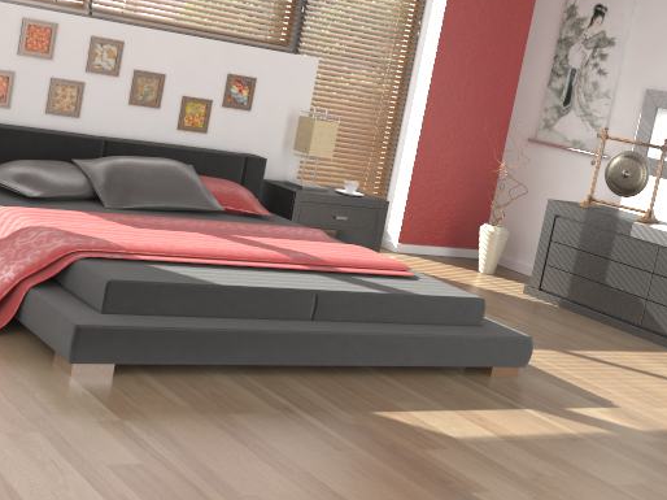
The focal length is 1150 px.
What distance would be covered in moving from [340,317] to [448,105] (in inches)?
140

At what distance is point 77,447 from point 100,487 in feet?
0.90

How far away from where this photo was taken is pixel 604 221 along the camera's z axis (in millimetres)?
6902

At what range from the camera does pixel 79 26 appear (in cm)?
612

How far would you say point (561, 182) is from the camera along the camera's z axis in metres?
7.91

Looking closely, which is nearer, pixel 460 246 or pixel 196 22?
pixel 196 22

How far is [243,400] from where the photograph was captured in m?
4.02

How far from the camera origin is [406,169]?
7.93 metres

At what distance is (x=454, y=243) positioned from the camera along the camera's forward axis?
828 cm

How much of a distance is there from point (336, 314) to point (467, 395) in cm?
61

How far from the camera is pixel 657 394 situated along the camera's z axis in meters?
5.39

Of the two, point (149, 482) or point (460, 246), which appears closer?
point (149, 482)

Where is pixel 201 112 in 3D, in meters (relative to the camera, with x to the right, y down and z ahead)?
(-0.77, -0.81, 6.70)

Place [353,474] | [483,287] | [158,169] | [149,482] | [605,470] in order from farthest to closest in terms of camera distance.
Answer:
[483,287]
[158,169]
[605,470]
[353,474]
[149,482]

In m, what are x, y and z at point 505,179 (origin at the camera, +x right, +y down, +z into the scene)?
(1.21, -0.50, 8.31)

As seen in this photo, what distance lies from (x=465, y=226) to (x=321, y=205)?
70.1 inches

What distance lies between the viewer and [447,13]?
773 centimetres

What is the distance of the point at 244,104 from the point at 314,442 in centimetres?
348

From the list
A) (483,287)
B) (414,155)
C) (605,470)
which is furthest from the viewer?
(414,155)

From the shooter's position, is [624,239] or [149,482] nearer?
[149,482]

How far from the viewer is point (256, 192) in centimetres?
684

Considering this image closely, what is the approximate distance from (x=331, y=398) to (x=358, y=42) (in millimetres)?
3903

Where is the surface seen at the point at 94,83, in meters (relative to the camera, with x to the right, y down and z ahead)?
(-1.32, -0.92, 6.26)
